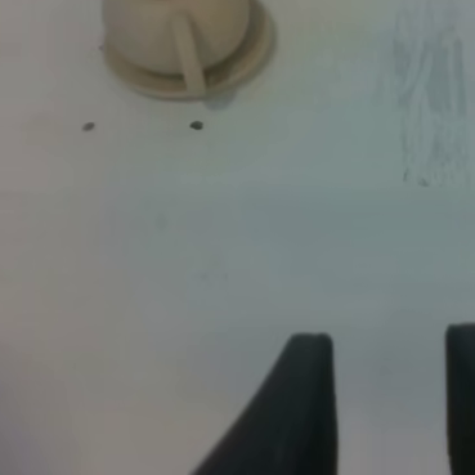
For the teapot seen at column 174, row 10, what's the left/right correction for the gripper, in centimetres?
9.4 cm left
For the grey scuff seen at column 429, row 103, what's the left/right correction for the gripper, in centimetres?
5.4 cm right
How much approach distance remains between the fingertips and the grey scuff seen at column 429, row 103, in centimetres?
35.9 cm
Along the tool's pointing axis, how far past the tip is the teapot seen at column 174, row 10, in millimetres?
349 mm
